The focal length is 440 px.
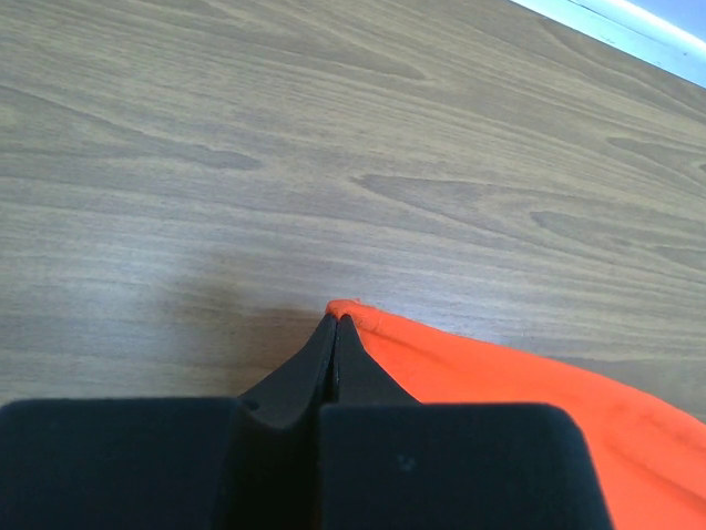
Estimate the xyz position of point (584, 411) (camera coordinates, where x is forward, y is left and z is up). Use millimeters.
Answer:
(268, -146, -92)

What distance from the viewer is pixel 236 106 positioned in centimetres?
22.3

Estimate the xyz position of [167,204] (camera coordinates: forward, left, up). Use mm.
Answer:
(208, 89, 29)

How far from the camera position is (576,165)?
0.296 m

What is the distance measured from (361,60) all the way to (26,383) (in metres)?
0.230

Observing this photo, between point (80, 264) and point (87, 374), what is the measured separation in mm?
49

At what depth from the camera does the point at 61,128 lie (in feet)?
0.642

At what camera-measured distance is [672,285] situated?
317mm

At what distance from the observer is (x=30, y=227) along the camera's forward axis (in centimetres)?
18.9

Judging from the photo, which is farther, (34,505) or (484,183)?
(484,183)

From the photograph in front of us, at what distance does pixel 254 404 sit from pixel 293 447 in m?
0.030

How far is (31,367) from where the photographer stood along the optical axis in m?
0.185

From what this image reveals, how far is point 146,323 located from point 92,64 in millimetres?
123

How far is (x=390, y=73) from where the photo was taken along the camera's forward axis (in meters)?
0.254

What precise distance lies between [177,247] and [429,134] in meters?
0.156

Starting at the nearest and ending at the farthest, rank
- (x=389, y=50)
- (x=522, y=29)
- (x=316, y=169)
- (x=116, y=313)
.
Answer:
(x=116, y=313) < (x=316, y=169) < (x=389, y=50) < (x=522, y=29)

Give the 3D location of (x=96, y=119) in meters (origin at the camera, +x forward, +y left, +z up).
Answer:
(0.201, 0.119, 0.068)

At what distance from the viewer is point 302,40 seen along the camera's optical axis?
0.237 meters

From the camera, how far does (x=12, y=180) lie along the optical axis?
188mm

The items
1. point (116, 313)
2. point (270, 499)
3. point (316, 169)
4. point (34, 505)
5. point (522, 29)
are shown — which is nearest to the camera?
point (34, 505)

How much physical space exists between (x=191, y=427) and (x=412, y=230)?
225mm

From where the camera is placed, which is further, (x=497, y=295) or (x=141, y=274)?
(x=497, y=295)
